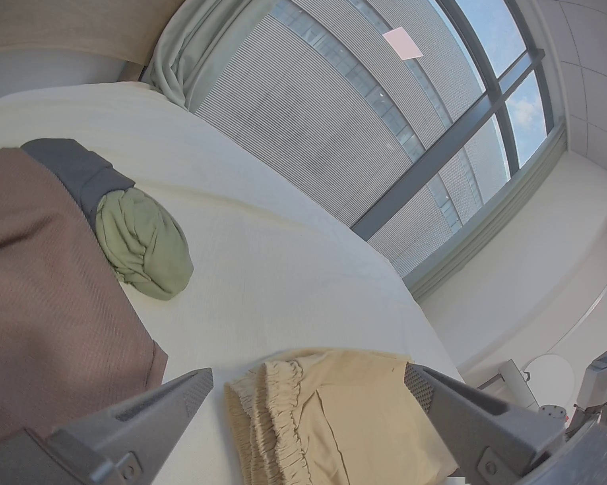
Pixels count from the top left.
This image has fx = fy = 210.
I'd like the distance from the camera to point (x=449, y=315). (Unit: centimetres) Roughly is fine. I'd estimate 164 centimetres.
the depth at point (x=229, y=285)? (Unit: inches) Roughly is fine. It's roughly 10 inches from the lens.
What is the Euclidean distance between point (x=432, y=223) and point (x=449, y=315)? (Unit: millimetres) approx 921 millimetres
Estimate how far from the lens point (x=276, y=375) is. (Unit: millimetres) Maybe 128 millimetres.
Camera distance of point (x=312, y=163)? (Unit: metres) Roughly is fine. It's 1.22 metres away.
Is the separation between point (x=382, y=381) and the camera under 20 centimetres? No
